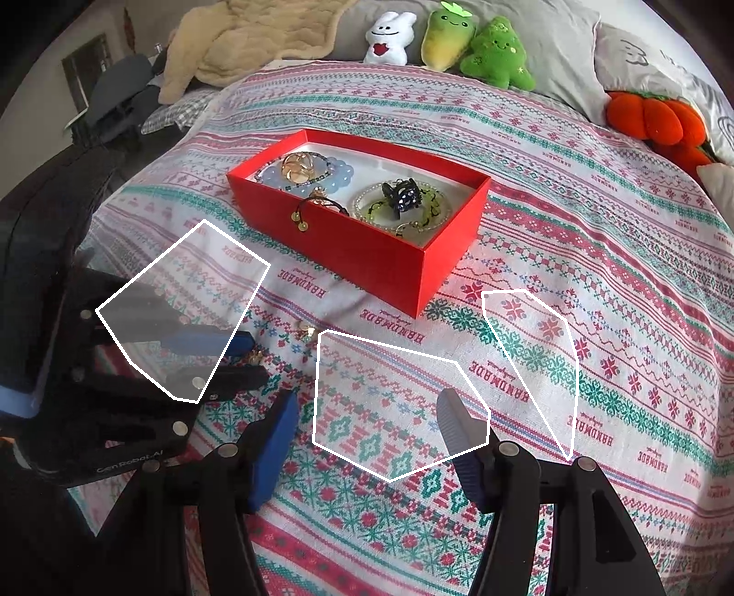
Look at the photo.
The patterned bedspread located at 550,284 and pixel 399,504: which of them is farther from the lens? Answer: patterned bedspread located at 550,284
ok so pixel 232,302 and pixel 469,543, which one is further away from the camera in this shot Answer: pixel 232,302
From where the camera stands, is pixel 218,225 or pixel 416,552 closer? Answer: pixel 416,552
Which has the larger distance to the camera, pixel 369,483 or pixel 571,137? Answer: pixel 571,137
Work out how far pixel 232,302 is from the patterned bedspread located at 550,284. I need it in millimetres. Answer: 230
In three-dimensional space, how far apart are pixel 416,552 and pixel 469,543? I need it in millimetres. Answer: 27
